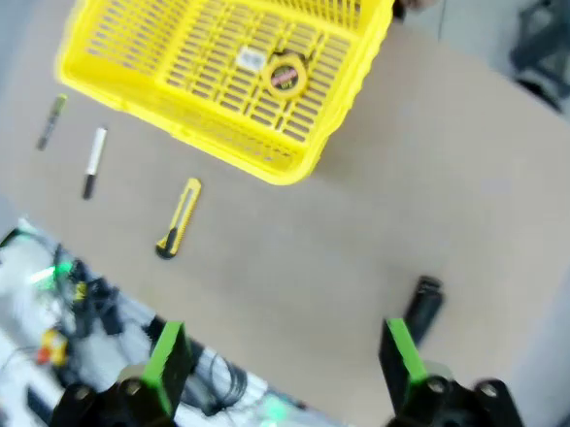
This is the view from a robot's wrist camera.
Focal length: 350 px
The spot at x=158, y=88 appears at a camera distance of 0.517 m.
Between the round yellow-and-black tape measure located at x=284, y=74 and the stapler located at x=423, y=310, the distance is 0.369 m.
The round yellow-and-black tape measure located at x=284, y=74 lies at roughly 0.460 m from the camera.
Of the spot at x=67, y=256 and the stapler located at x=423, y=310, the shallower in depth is the stapler located at x=423, y=310.
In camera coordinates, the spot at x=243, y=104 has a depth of 0.497 m.
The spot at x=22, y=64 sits 0.594 m from the camera.
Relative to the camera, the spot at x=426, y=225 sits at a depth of 0.470 m.
